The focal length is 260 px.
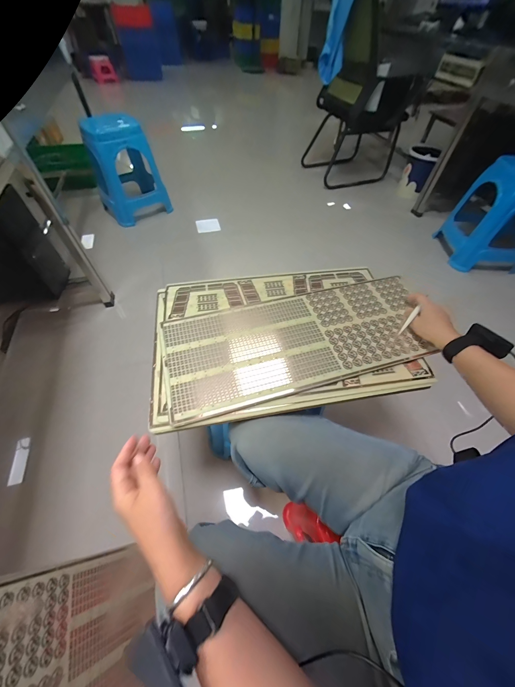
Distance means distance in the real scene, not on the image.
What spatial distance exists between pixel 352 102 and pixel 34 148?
210.0cm

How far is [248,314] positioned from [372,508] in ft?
1.355

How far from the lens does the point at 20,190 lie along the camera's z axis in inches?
34.34

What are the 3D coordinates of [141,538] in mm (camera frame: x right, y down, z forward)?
(-122, 205, 269)

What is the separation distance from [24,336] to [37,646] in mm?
1059

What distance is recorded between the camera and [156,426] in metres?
0.423

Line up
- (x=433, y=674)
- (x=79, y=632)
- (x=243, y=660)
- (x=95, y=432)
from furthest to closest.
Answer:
(x=95, y=432) > (x=79, y=632) > (x=243, y=660) > (x=433, y=674)

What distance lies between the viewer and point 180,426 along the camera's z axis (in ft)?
1.386

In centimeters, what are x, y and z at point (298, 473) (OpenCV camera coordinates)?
(6.9, 22.2, 43.7)

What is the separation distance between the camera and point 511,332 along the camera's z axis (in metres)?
1.270

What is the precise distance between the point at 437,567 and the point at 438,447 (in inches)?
31.07

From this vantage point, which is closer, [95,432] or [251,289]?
[251,289]

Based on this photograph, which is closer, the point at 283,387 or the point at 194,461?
the point at 283,387

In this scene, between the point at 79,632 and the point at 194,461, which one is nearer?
the point at 79,632

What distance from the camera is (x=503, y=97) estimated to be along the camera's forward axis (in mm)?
1217

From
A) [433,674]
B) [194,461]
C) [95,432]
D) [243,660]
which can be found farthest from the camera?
[95,432]

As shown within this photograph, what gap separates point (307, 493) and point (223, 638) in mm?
245

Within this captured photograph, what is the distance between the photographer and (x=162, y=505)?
295 millimetres

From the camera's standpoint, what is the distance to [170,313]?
1.861ft

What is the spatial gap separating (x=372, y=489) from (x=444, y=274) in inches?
54.75

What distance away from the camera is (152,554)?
264 millimetres

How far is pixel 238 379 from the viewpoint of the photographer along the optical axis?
470 millimetres

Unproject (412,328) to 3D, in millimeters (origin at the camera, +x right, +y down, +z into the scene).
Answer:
(320, -32, 531)
